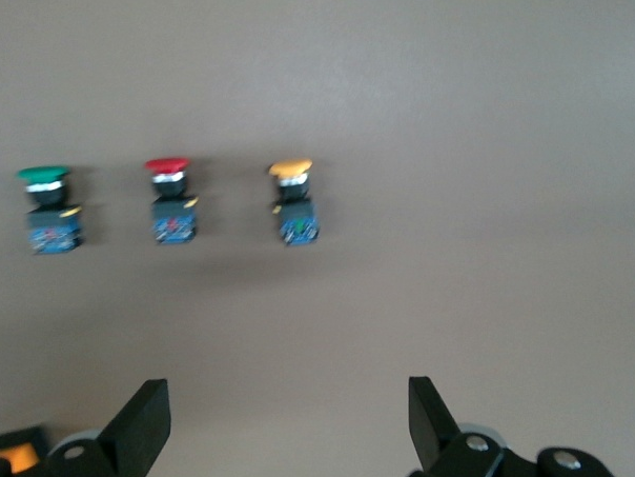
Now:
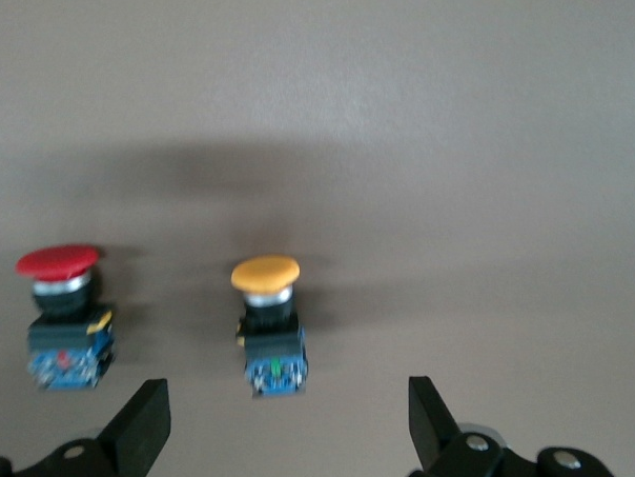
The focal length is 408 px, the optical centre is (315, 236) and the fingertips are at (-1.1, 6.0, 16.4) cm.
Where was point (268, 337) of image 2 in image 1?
[293, 205]
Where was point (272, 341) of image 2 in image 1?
[296, 208]
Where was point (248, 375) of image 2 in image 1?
[282, 232]
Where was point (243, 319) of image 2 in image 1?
[276, 199]
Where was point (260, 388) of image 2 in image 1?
[289, 240]
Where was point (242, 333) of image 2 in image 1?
[277, 205]
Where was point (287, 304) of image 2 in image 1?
[304, 185]
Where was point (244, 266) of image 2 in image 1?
[276, 164]
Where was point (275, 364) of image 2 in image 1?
[298, 224]
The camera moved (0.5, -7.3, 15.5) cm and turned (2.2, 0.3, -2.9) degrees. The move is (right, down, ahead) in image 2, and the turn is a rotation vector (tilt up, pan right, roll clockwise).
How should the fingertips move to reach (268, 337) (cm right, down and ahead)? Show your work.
In image 1: (293, 205)
Lens distortion: small
Without the rotation = (293, 205) rotated by (-2.2, -0.3, 2.9) degrees = (292, 220)
Disparity in y = 220 - 337 = -117 px
Pixels from centre = 220 - 236 = -16 px
Depth = (focal length × move down - pixels from centre × move ahead) / disparity = (408 × (-7.3) - (-16) × 15.5) / (-117) = (-2978.4 - (-248)) / (-117) = -2730.4 / (-117) = 23.3 cm
Right of the camera = (x - centre x) × depth / focal length = (268 - 315) × 23.3 / 408 = -2.7 cm
Down from the camera = (y - centre y) × depth / focal length = (337 - 236) × 23.3 / 408 = 5.8 cm
Offset = (right, down, depth) - fingertips = (-2.7, 5.8, 23.3) - (-1.1, 6.0, 16.4) = (-1.6, -0.2, 6.9) cm
Is that point where the fingertips would close? no
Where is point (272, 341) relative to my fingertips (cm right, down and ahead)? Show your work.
In image 1: (296, 208)
Lens distortion: small
Without the rotation = (296, 208) rotated by (-2.2, -0.3, 2.9) degrees = (295, 223)
Disparity in y = 223 - 341 = -118 px
Pixels from centre = 223 - 236 = -13 px
Depth = (focal length × move down - pixels from centre × move ahead) / disparity = (408 × (-7.3) - (-13) × 15.5) / (-118) = (-2978.4 - (-201.5)) / (-118) = -2776.9 / (-118) = 23.5 cm
Right of the camera = (x - centre x) × depth / focal length = (272 - 315) × 23.5 / 408 = -2.5 cm
Down from the camera = (y - centre y) × depth / focal length = (341 - 236) × 23.5 / 408 = 6.0 cm
Offset = (right, down, depth) - fingertips = (-2.5, 6.0, 23.5) - (-1.1, 6.0, 16.4) = (-1.4, 0.0, 7.1) cm
Is that point where the fingertips would close? no
